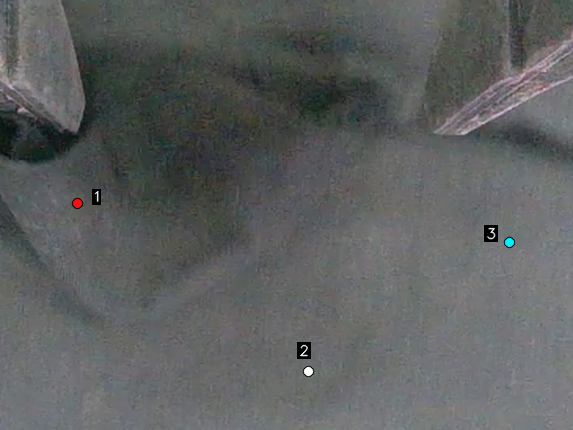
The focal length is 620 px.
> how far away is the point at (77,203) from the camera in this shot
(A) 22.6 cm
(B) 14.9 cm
B
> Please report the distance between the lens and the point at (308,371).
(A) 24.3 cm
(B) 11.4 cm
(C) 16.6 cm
C
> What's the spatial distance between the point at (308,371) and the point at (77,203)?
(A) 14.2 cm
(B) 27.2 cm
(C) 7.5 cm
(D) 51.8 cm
C
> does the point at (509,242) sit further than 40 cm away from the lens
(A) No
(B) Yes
A
